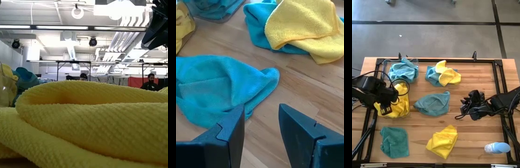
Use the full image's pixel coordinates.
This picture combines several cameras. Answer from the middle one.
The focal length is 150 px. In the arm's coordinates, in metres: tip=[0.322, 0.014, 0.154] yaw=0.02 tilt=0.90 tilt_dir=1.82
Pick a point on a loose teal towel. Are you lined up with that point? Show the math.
Loose teal towel: pixel (215, 88)
Spot straight below the gripper: (284, 142)
Gap right in the image ≈ -0.125 m
Gap up in the image ≈ 0.107 m
Image right, in the arm's axes = (cos(yaw), sin(yaw)) = (cos(0.02), sin(0.02)) = (1.000, 0.020)
Image up, in the arm's axes = (-sin(yaw), cos(yaw)) = (-0.020, 1.000)
Move = gap right · image right + gap up · image up = -0.125 · (1.000, 0.020) + 0.107 · (-0.020, 1.000) = (-0.127, 0.104) m
Target = tip + move = (0.322, 0.014) + (-0.127, 0.104) = (0.195, 0.118) m
Distance to move = √((-0.127)² + 0.104²) = 0.164 m
Lined up (within 0.02 m)? 0.164 ≥ 0.02, so no
